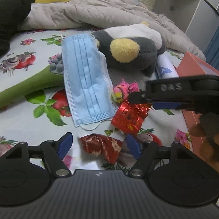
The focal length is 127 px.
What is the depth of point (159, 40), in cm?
33.9
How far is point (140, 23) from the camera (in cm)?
34.2
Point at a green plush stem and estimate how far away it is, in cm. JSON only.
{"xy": [7, 96], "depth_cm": 19.5}
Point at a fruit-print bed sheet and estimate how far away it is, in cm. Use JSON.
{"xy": [16, 121], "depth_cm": 19.2}
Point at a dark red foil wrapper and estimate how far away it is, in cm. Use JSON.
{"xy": [101, 146], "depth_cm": 16.9}
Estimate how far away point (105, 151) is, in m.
0.165
